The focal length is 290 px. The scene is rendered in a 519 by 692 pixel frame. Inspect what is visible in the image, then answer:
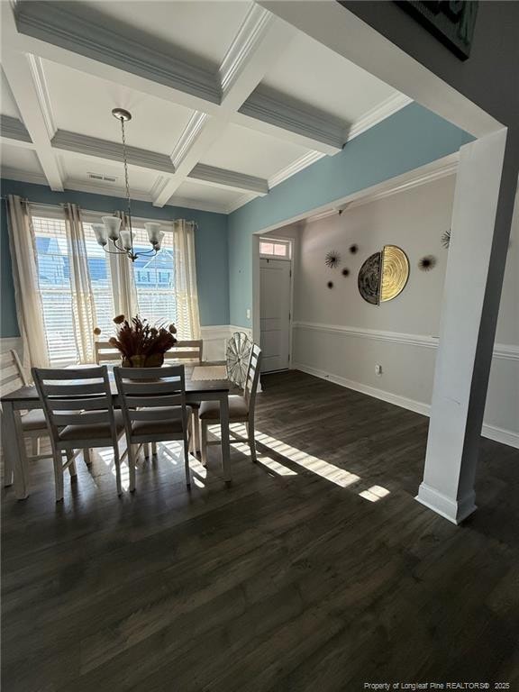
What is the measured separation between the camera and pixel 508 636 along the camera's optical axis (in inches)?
49.1

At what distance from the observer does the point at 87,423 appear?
200cm

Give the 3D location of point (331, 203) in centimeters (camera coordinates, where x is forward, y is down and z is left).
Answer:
(287, -143, -72)

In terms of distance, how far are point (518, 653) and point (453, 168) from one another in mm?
3724

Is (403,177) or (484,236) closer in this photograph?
(484,236)

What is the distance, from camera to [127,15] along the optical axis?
1547 millimetres

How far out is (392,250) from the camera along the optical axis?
12.2ft

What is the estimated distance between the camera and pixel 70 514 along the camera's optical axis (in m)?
1.92

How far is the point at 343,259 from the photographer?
442cm

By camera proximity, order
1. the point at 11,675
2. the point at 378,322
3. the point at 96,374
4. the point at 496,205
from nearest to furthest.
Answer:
the point at 11,675 < the point at 496,205 < the point at 96,374 < the point at 378,322

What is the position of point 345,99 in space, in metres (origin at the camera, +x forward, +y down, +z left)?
(2.18, -1.87, -0.65)

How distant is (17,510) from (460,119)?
345cm

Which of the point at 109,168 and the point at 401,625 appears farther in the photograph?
the point at 109,168

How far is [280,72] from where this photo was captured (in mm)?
1922

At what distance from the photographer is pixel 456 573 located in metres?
1.53

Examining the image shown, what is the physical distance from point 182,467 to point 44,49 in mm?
2859

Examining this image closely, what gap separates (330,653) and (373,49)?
2303 mm

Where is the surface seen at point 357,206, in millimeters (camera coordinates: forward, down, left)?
(4109, -1997, -1402)

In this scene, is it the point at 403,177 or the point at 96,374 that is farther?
the point at 403,177

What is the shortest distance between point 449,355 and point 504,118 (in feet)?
4.03

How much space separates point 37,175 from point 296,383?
4419 mm

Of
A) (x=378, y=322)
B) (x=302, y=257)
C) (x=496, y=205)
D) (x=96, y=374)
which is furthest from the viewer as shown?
(x=302, y=257)

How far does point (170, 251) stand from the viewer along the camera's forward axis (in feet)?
14.3
